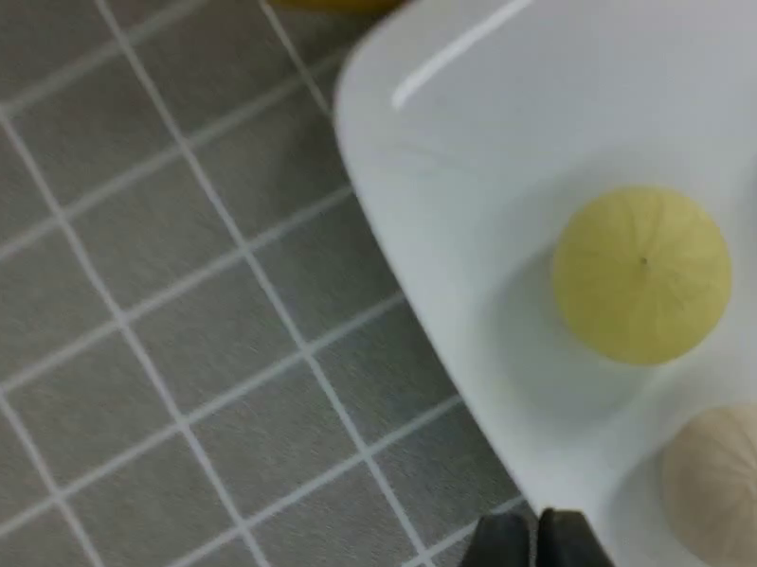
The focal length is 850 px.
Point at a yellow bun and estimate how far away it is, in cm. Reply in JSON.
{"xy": [640, 275], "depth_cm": 25.2}
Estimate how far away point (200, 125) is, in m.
0.298
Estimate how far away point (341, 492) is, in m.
0.297
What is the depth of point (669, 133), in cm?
29.2
